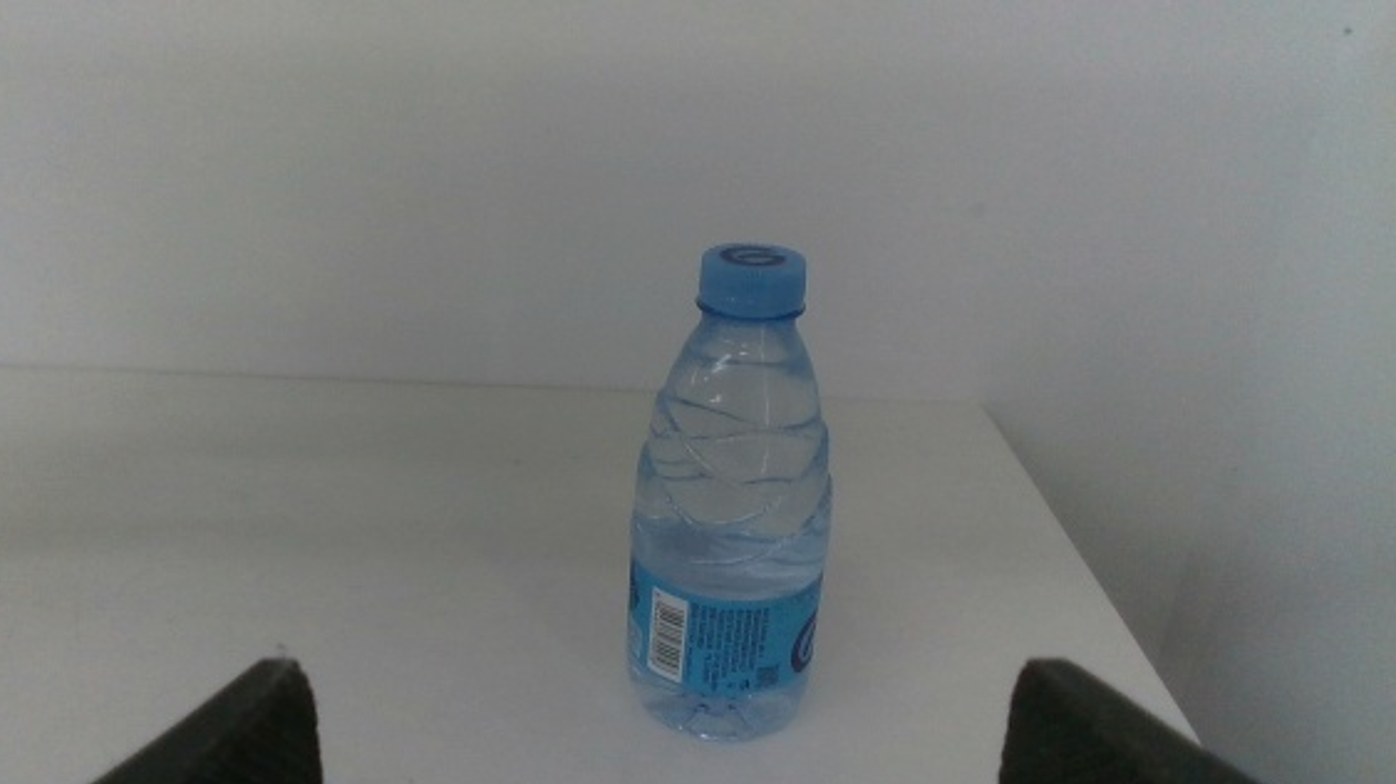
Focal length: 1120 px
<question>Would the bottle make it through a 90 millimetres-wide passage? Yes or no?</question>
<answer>yes</answer>
